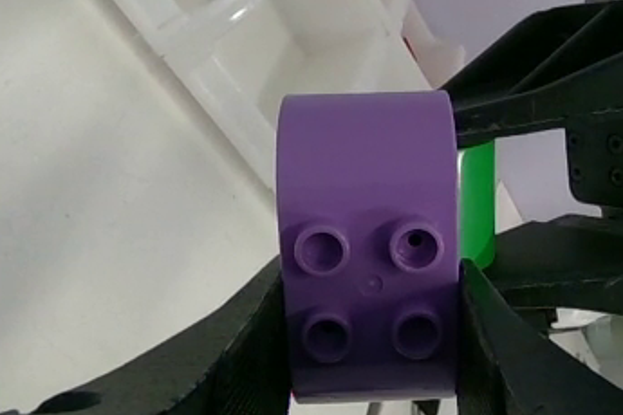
Question: will need to grip the purple round brick, how wide is it
Roughly is fine.
Answer: around 31 mm

Question: What is the longest measurement of the purple round brick? Roughly is fine.
Answer: around 57 mm

Question: What is the depth value of the purple round brick? Roughly is fine.
Answer: around 123 mm

